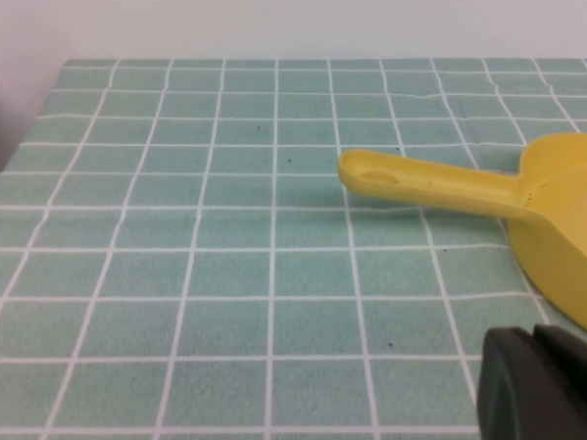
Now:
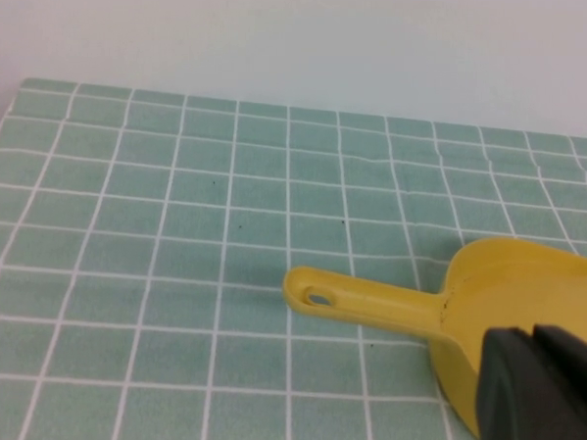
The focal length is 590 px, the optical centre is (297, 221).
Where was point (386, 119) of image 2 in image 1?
[432, 60]
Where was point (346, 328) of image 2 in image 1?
[414, 236]
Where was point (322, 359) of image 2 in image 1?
[392, 265]
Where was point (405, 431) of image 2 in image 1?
[495, 325]
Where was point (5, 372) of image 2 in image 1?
[57, 296]
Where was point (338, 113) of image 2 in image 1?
[381, 60]
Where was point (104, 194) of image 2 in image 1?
[149, 144]
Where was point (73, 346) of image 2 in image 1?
[125, 269]
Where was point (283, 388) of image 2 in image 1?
[352, 294]
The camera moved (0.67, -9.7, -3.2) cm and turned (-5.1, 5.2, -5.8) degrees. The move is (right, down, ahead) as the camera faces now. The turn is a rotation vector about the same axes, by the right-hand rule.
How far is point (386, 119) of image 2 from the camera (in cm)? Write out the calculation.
Same point in image 1: (432, 60)
Lens distortion: small
Without the rotation = (432, 60) rotated by (5.1, -5.2, 5.8) degrees = (398, 18)
Disparity in y = 18 - 119 = -101 px
Pixels from centre = 18 - 221 = -203 px
Depth = (focal length * move down - pixels from centre * move ahead) / disparity = (590 * (-9.7) - (-203) * (-3.2)) / (-101) = (-5723 - 649.6) / (-101) = -6372.6 / (-101) = 63.1 cm
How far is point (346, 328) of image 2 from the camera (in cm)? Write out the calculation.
Same point in image 1: (414, 236)
Lens distortion: small
Without the rotation = (414, 236) rotated by (5.1, -5.2, 5.8) degrees = (360, 193)
Disparity in y = 193 - 328 = -135 px
Pixels from centre = 193 - 221 = -28 px
Depth = (focal length * move down - pixels from centre * move ahead) / disparity = (590 * (-9.7) - (-28) * (-3.2)) / (-135) = (-5723 - 89.6) / (-135) = -5812.6 / (-135) = 43.1 cm
